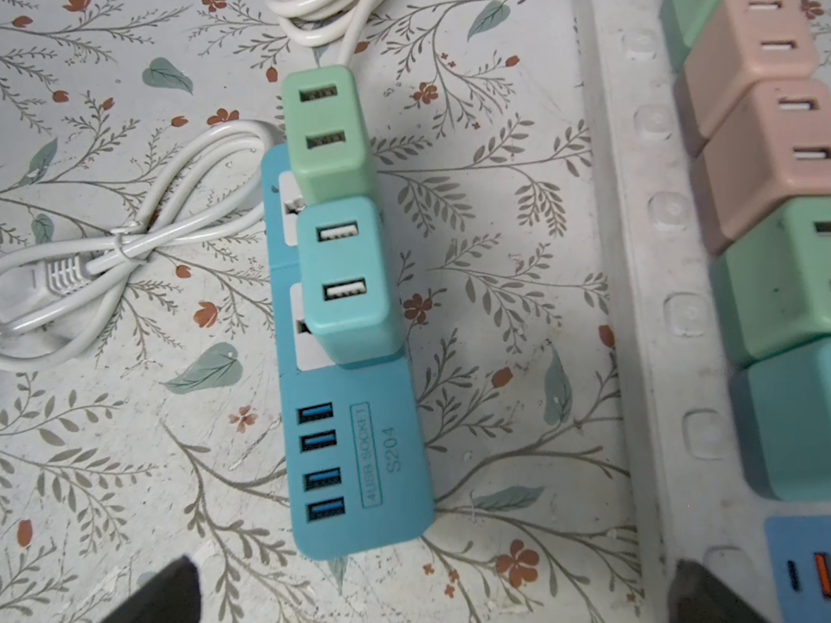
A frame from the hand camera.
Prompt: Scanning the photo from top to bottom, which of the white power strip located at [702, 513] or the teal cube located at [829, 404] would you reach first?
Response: the teal cube

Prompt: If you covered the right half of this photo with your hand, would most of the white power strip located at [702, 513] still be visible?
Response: no

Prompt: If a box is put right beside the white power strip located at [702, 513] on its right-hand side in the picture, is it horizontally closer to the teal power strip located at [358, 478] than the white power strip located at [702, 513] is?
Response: no

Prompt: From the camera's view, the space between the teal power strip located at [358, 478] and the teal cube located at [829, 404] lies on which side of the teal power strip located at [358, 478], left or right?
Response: right

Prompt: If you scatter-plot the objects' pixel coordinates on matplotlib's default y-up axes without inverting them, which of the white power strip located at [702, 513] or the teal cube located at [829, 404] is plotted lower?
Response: the teal cube

